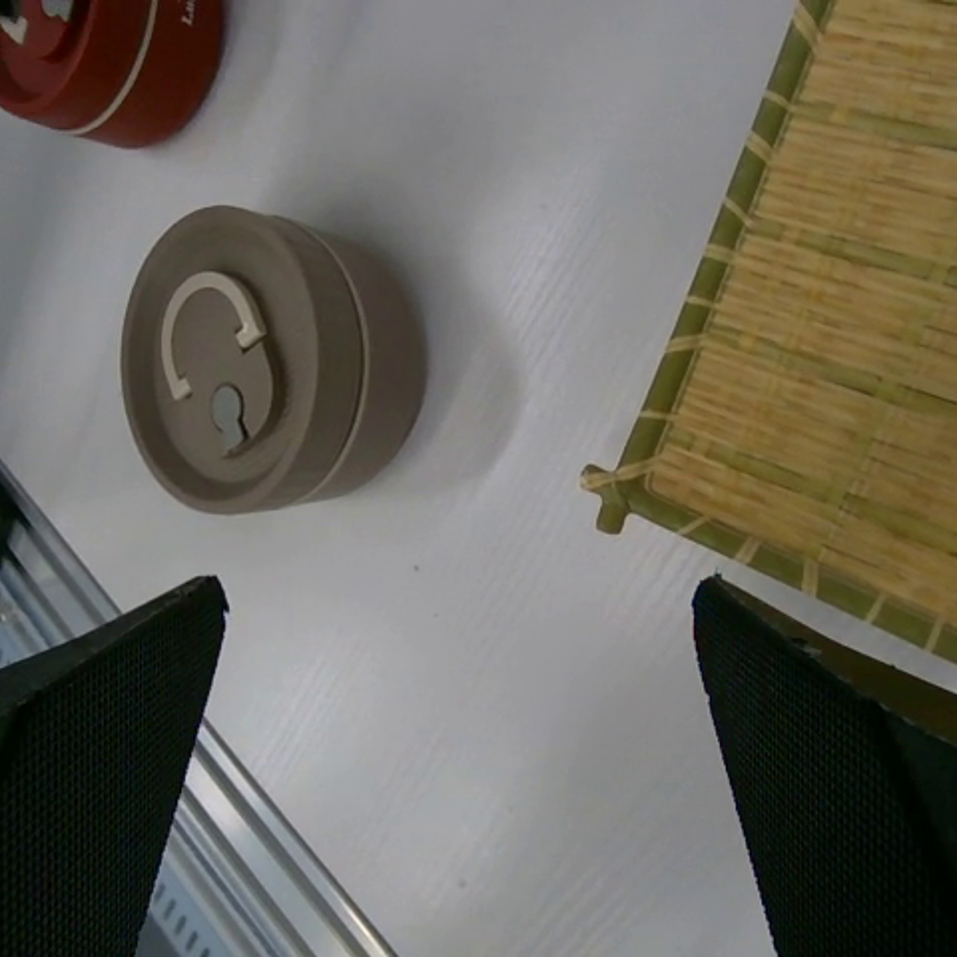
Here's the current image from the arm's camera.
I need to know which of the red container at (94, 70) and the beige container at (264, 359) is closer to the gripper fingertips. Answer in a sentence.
Considering the red container at (94, 70) and the beige container at (264, 359), the one nearest the gripper tips turns out to be the beige container.
